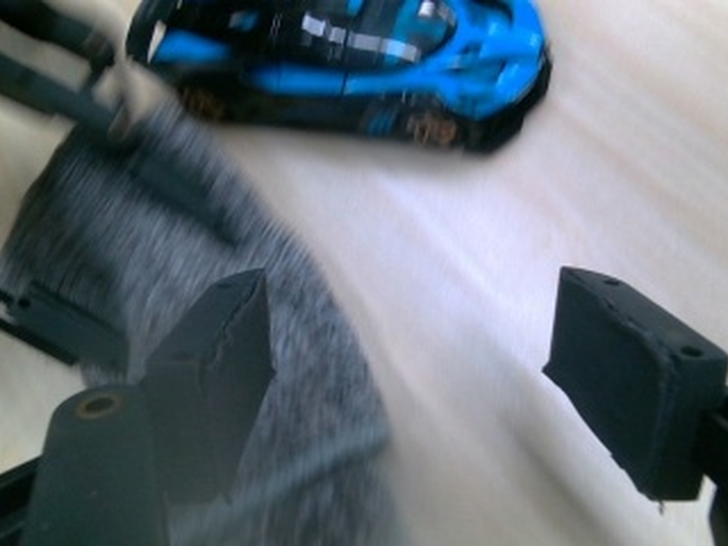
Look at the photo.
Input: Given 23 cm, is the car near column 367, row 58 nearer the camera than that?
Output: yes
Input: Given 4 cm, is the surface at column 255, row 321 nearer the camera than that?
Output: no
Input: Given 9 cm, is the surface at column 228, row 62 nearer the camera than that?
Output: no
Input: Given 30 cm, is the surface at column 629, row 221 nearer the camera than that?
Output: yes
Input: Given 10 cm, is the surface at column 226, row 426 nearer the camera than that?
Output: yes
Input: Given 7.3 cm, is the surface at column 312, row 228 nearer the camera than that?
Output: no
